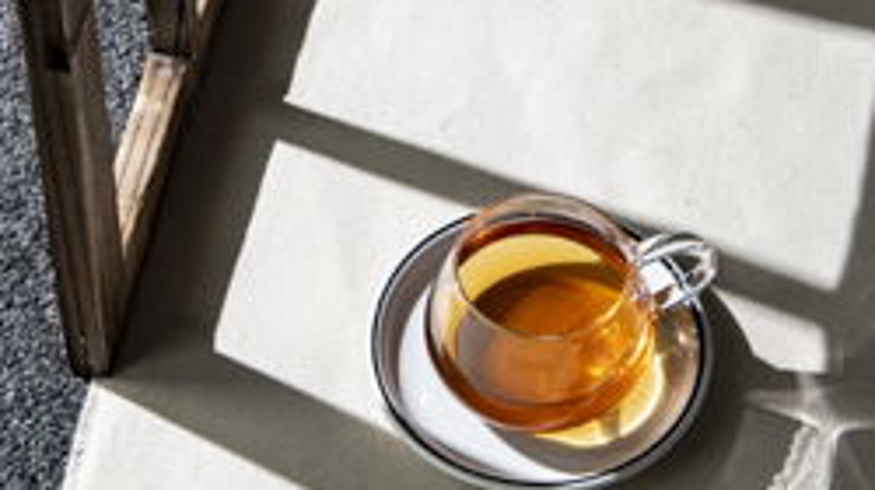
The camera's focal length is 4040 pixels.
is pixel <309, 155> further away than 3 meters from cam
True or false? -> False
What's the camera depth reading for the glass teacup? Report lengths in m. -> 1.61 meters
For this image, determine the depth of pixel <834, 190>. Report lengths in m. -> 1.71 meters
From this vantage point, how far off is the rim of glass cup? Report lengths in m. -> 1.61 meters
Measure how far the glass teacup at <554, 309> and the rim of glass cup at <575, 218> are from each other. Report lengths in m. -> 0.04 meters
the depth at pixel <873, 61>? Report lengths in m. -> 1.75 meters
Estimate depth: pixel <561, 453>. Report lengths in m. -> 1.62 meters
